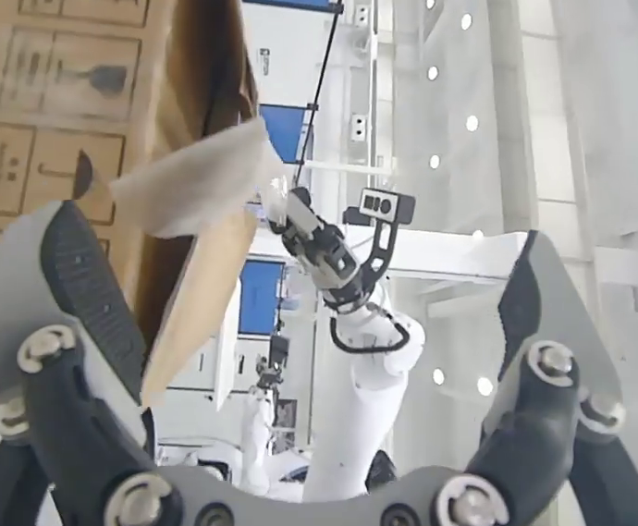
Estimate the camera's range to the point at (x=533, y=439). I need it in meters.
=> 0.073
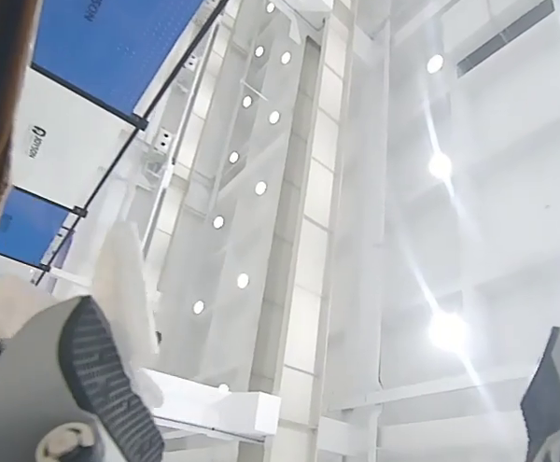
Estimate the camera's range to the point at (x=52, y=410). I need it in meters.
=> 0.085
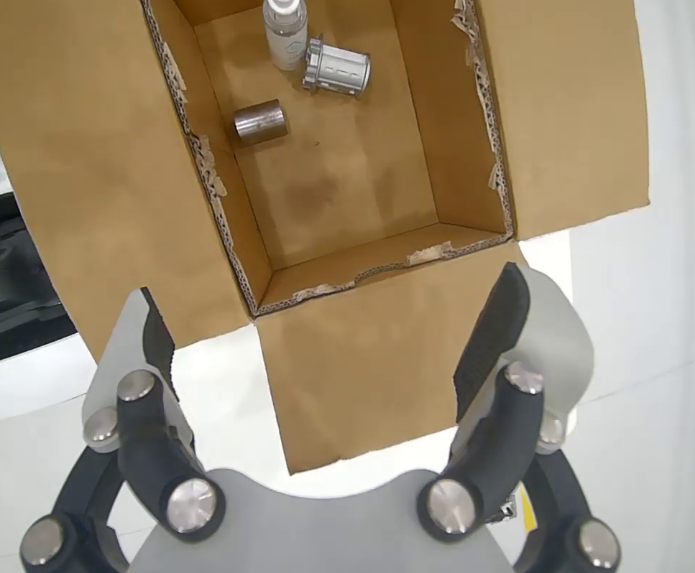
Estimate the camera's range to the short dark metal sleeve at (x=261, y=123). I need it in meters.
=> 0.347
